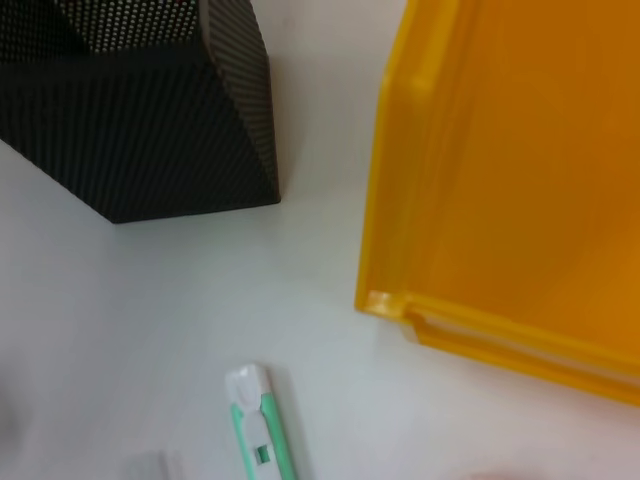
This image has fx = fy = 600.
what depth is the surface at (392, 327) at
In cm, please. 22.9 cm
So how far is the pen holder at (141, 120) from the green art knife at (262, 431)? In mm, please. 110 mm
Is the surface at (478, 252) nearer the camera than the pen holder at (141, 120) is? No
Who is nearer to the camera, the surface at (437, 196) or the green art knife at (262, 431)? The green art knife at (262, 431)
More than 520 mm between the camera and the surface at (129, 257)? No
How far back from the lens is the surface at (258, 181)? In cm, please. 22.9 cm
